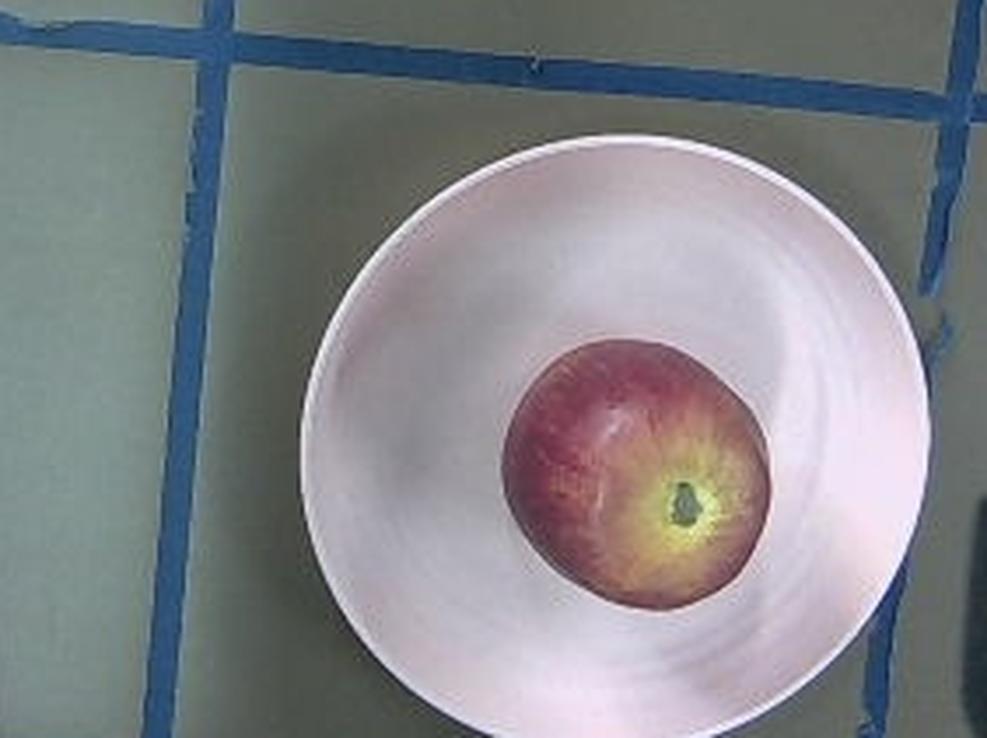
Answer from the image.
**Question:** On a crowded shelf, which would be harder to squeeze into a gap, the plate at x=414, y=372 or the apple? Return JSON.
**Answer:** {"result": "the plate"}

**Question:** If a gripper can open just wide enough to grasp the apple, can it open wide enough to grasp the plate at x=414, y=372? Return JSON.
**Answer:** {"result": "no"}

